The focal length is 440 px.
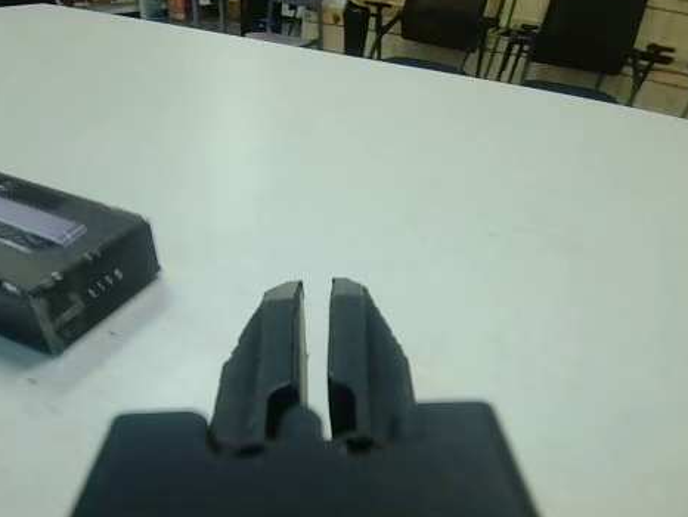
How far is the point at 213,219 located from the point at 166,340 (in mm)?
91

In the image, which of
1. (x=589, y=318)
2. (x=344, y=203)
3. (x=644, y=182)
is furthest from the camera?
(x=644, y=182)

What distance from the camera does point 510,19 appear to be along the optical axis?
2.405 meters

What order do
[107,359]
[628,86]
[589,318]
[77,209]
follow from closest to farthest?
[107,359]
[77,209]
[589,318]
[628,86]

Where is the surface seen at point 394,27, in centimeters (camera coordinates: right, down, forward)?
(26.5, -122.1, 250.8)

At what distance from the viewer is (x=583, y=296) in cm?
20.2

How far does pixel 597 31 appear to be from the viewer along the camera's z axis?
6.891ft

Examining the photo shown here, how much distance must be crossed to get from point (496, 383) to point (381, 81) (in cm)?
43.7

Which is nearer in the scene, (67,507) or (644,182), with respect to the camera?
(67,507)

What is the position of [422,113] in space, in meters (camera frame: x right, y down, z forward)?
(0.072, -0.133, 0.430)

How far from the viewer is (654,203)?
30.4 cm

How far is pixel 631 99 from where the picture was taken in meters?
2.204

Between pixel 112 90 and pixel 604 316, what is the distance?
41.1 centimetres

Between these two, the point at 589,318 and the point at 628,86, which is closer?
the point at 589,318

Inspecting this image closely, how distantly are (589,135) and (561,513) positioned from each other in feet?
1.279

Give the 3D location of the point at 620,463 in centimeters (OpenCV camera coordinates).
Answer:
(8.2, 6.1, 12.9)

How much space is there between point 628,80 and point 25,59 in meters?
2.496

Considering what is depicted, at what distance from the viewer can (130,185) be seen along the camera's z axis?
0.809 ft

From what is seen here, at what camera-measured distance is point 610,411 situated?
14.6cm

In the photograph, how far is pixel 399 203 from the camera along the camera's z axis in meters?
0.264

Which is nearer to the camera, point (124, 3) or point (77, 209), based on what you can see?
point (77, 209)

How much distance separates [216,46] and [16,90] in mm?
279

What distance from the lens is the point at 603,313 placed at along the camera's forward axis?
0.192m
